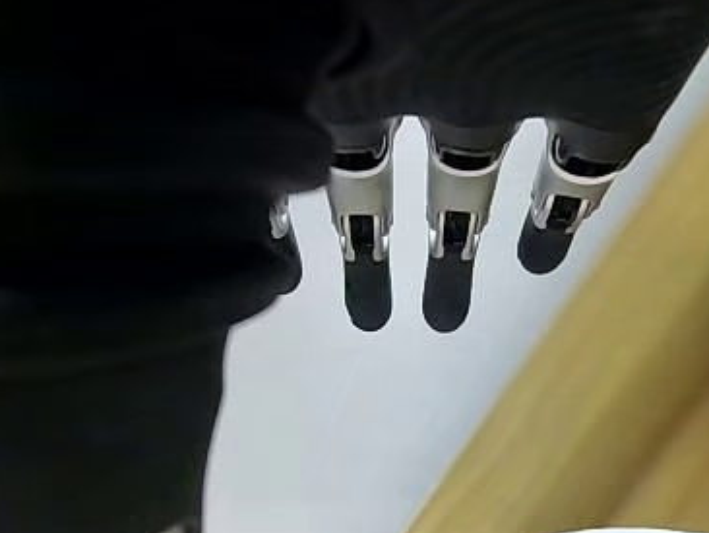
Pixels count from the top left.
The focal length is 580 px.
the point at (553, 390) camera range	10 inches
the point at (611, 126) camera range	3 inches
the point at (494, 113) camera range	3 inches
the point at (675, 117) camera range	11 inches
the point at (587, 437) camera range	10 inches
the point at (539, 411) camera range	10 inches
